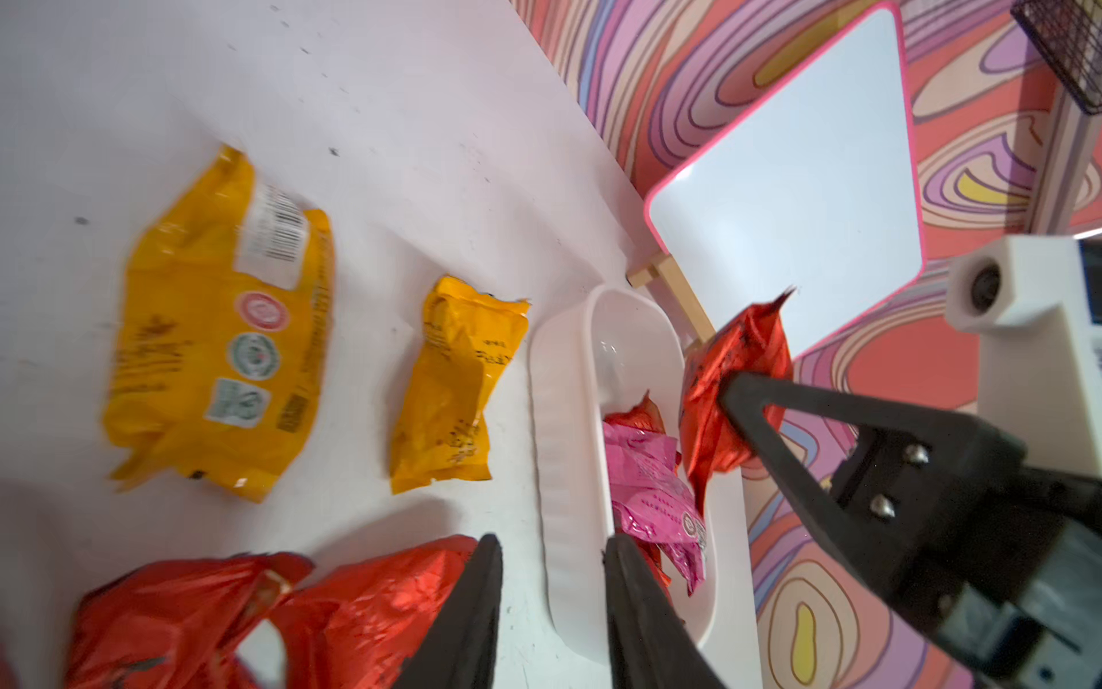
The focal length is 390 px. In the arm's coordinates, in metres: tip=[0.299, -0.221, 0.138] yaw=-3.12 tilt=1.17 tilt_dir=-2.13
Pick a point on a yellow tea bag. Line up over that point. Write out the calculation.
Yellow tea bag: pixel (476, 328)
Spot straight below the gripper: (325, 541)
Error right in the image ~ 0.030 m
Error up in the image ~ 0.089 m
Image right, in the arm's axes = (cos(yaw), sin(yaw)) = (cos(-3.12), sin(-3.12)) = (-1.000, -0.022)
Image up, in the arm's axes = (-sin(yaw), cos(yaw)) = (0.022, -1.000)
Move = error right * image right + error up * image up = 0.030 * (-1.000, -0.022) + 0.089 * (0.022, -1.000) = (-0.028, -0.090) m
Target = tip + move = (0.299, -0.221) + (-0.028, -0.090) = (0.271, -0.311) m
Length of the move = sqrt((-0.028)**2 + (-0.090)**2) = 0.094 m
Lined up before moving (within 0.02 m)? 0.094 >= 0.02, so no
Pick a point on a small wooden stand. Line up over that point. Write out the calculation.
Small wooden stand: pixel (663, 268)
Spot straight below the gripper: (325, 541)
Error right in the image ~ 0.277 m
Error up in the image ~ 0.244 m
Image right, in the arm's axes = (cos(yaw), sin(yaw)) = (cos(-3.12), sin(-3.12)) = (-1.000, -0.022)
Image up, in the arm's axes = (-sin(yaw), cos(yaw)) = (0.022, -1.000)
Move = error right * image right + error up * image up = 0.277 * (-1.000, -0.022) + 0.244 * (0.022, -1.000) = (-0.272, -0.250) m
Target = tip + move = (0.299, -0.221) + (-0.272, -0.250) = (0.027, -0.471) m
Length of the move = sqrt((-0.272)**2 + (-0.250)**2) = 0.369 m
Lined up before moving (within 0.02 m)? 0.369 >= 0.02, so no
